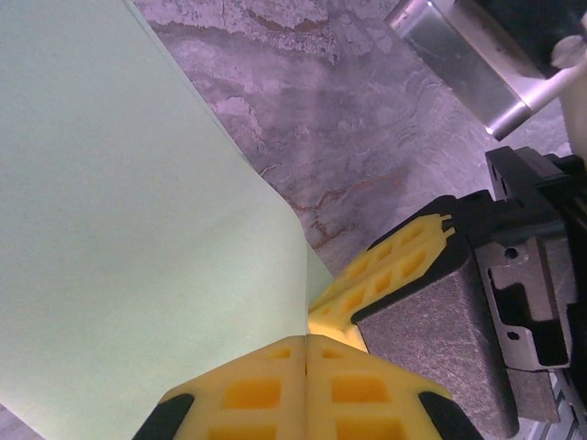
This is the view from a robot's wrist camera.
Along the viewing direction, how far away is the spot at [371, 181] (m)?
0.167 m, roughly.
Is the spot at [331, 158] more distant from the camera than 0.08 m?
Yes.
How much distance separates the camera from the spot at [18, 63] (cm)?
About 9.9 cm.
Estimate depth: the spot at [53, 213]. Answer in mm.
About 101 mm.
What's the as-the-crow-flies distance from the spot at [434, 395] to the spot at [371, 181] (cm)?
Close to 11.6 cm.
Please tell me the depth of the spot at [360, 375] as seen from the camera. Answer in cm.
It's about 7.0 cm away.
